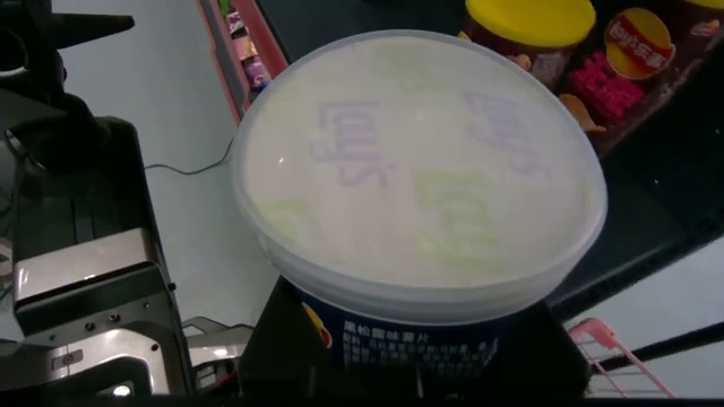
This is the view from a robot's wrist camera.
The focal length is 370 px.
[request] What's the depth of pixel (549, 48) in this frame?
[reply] Approx. 18.4 cm.
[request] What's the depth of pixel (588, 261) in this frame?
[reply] Approx. 34.6 cm.
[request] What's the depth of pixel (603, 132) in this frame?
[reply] Approx. 30.6 cm.
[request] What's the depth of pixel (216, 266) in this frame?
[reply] Approx. 128.5 cm.
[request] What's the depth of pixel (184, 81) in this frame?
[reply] Approx. 169.4 cm.
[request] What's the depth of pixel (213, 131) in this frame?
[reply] Approx. 154.7 cm.
